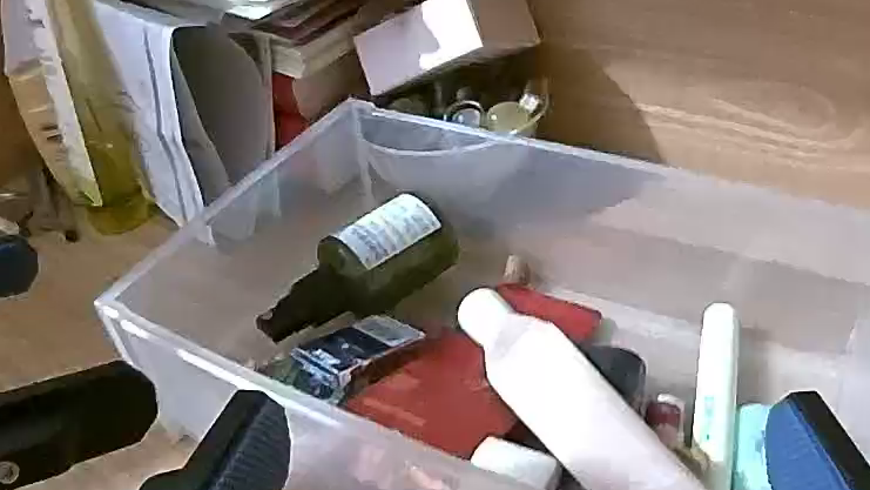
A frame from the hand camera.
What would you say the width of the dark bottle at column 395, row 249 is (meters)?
0.039
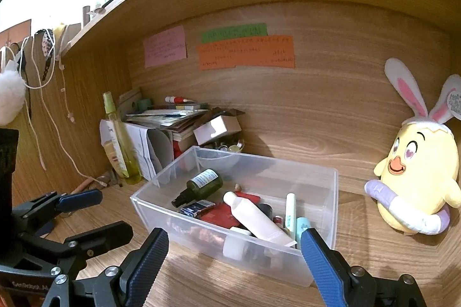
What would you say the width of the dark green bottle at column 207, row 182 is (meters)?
0.039
